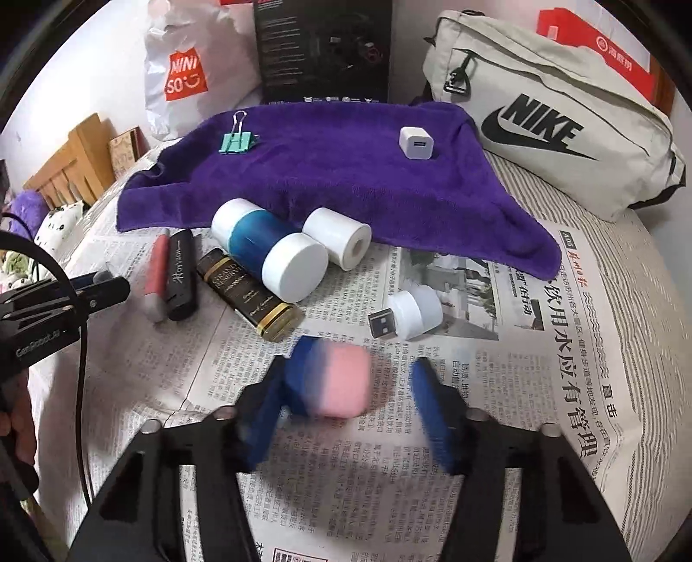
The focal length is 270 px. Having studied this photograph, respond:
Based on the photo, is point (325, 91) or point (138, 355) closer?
point (138, 355)

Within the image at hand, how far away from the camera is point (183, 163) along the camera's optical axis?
0.775 ft

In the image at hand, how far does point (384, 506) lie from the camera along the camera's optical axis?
0.085 m

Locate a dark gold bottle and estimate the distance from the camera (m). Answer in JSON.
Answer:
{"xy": [248, 298], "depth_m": 0.139}

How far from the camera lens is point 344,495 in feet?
0.288

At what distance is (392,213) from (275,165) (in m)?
0.148

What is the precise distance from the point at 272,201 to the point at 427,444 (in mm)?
165

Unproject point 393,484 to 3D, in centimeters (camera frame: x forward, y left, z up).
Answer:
(9.0, -1.8, -7.9)

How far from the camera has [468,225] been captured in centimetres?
14.9

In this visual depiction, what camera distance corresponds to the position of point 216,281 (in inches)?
5.75

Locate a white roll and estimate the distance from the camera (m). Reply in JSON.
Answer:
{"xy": [337, 238], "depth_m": 0.142}

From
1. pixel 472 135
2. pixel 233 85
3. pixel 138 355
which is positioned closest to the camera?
pixel 138 355

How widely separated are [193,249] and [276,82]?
1.147 feet

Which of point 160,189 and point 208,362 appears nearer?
point 208,362

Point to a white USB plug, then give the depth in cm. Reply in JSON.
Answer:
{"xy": [409, 313], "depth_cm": 12.0}

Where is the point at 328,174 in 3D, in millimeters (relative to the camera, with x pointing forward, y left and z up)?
(218, 21, 105)

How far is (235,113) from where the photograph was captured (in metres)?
0.270

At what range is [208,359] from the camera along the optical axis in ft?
0.414

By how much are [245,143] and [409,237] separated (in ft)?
0.745

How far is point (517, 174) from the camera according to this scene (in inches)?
9.60
